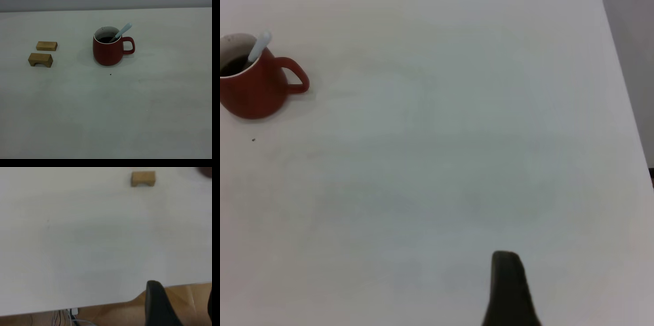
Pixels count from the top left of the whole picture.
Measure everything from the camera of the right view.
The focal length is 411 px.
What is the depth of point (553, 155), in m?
0.55
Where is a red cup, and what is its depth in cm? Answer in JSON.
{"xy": [254, 87], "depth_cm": 54.0}
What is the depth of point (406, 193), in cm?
52.8
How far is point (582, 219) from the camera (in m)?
0.51
